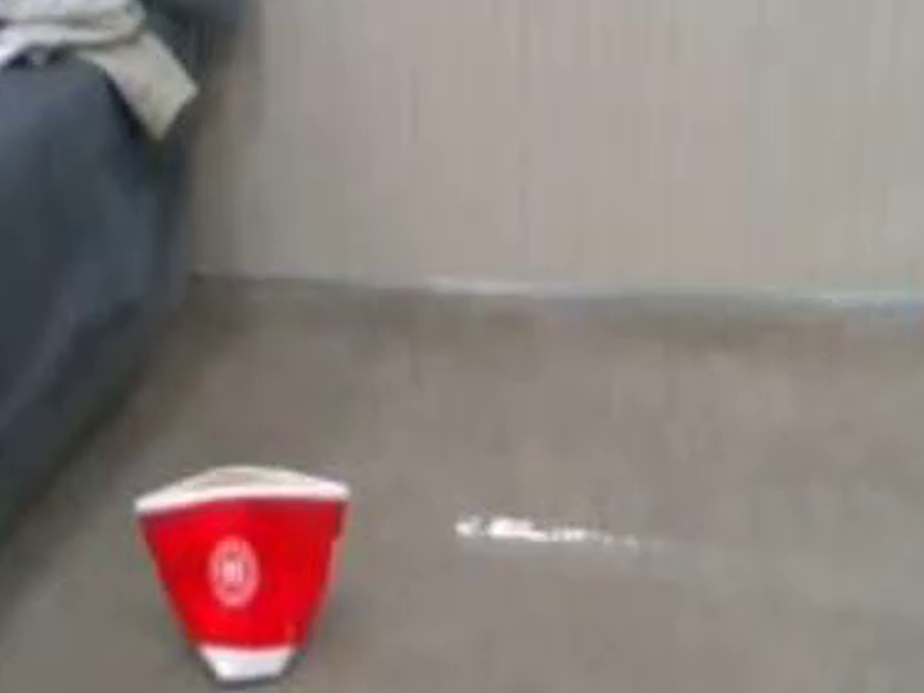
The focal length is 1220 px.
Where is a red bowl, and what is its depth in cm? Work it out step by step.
Location: (244, 540)
Edges: (170, 600), (338, 538)
Span in the image = √((338 - 170)² + (600 - 538)²) = 179 px
Real span ≈ 12.5 cm
Depth = focal length · real span / span in the image = 1220 · 12.5 / 179 = 85.2 cm
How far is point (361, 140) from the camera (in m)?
1.409
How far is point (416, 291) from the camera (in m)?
1.430
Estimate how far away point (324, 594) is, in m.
0.962
